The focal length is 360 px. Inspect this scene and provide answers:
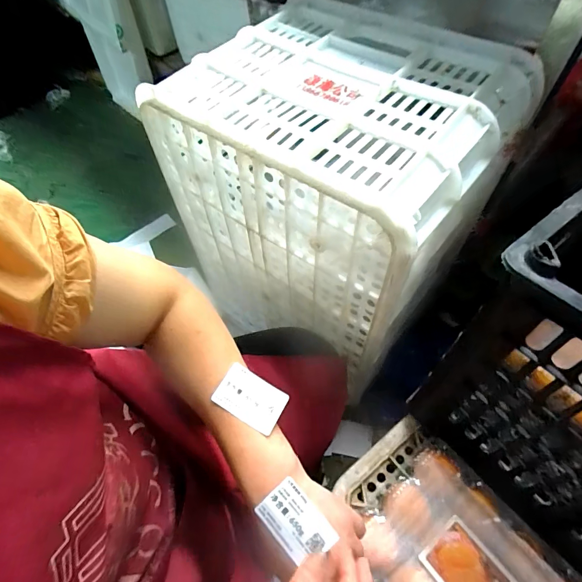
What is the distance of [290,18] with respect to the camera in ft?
1.841

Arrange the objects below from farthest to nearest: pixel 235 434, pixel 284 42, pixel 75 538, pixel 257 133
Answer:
1. pixel 284 42
2. pixel 257 133
3. pixel 235 434
4. pixel 75 538

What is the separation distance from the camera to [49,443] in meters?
0.212

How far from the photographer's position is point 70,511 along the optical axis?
0.702ft

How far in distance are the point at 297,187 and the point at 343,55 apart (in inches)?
9.76

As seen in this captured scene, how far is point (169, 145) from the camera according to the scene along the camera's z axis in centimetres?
49.7

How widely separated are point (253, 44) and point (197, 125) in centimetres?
18.2

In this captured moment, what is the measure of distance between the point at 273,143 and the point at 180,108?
13.9 cm

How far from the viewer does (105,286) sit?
304 mm

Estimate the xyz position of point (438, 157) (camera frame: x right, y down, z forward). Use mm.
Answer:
(151, -137, 372)

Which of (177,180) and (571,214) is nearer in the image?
(571,214)

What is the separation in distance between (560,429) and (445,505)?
147 millimetres

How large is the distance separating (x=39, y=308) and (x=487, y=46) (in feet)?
1.812

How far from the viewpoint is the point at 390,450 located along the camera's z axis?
468 mm

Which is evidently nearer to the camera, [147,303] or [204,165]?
[147,303]

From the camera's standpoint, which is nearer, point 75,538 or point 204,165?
point 75,538

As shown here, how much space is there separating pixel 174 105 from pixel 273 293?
30.5 cm

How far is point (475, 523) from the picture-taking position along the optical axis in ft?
1.258

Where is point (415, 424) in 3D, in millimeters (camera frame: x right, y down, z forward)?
(170, 182, 495)

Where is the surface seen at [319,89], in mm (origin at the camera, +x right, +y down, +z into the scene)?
(36, -256, 463)

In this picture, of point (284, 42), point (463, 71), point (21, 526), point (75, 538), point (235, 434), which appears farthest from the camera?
point (284, 42)

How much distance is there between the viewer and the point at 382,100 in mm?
433

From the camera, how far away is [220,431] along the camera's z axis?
317 mm
